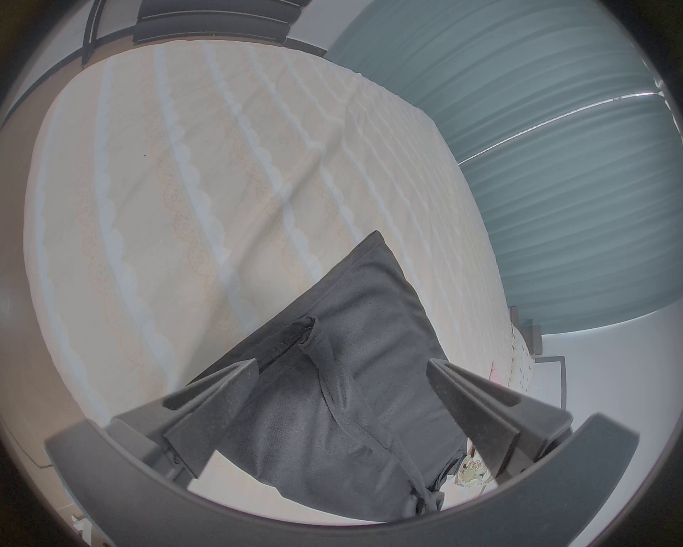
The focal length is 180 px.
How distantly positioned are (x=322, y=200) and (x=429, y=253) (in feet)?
0.783

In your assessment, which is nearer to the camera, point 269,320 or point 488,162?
point 269,320

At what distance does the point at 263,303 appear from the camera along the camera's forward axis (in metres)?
0.145

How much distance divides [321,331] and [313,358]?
2.5cm

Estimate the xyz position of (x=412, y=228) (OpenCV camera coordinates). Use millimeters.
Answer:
(128, -82, 312)

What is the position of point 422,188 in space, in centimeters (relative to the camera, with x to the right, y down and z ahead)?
(19.3, -20.3, 39.1)

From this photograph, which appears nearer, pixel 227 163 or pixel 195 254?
pixel 195 254

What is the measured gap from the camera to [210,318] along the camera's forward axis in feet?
0.383

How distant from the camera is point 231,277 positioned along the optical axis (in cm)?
13.1

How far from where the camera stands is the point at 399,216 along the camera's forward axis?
29.3 centimetres

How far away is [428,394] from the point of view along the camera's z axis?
0.242m

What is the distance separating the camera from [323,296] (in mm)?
175

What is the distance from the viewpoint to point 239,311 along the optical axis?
13.2 centimetres

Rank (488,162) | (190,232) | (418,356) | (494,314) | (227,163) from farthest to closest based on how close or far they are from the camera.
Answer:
(488,162), (494,314), (418,356), (227,163), (190,232)

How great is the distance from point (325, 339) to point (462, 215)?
2.206 ft

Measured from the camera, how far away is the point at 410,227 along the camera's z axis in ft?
1.011

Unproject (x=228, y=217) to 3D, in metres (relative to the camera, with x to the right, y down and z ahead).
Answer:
(-0.094, -0.048, 0.137)

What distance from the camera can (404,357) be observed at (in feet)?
0.744

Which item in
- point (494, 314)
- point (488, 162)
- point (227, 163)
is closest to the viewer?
point (227, 163)

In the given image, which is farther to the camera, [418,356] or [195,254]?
[418,356]

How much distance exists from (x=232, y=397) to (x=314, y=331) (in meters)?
0.091

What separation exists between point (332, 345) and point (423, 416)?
0.218m

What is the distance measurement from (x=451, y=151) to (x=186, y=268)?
1.585 meters
